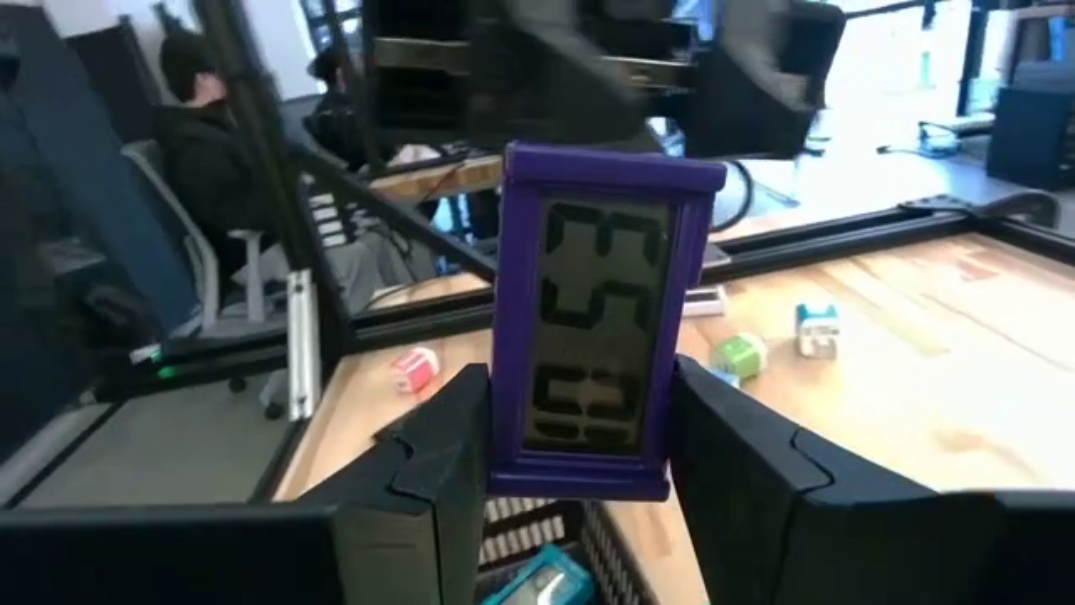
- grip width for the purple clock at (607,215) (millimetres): 31
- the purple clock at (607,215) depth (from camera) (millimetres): 88
